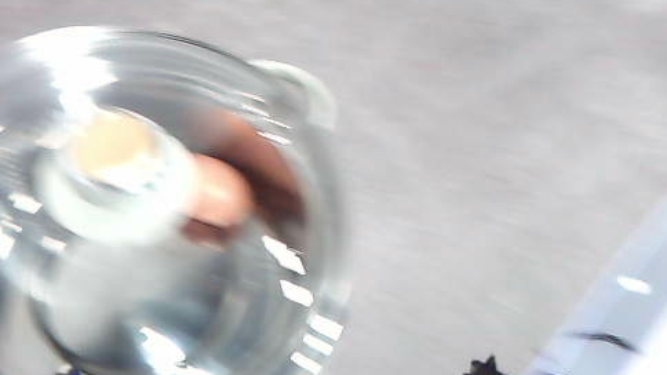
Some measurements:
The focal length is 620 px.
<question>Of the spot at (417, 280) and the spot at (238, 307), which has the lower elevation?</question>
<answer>The spot at (417, 280).</answer>
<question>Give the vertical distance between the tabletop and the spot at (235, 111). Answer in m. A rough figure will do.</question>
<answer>0.12 metres.</answer>
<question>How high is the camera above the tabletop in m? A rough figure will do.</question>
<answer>0.43 metres.</answer>
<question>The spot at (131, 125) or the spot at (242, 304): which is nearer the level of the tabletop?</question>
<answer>The spot at (242, 304).</answer>
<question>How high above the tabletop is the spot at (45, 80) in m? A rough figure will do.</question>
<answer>0.14 metres.</answer>
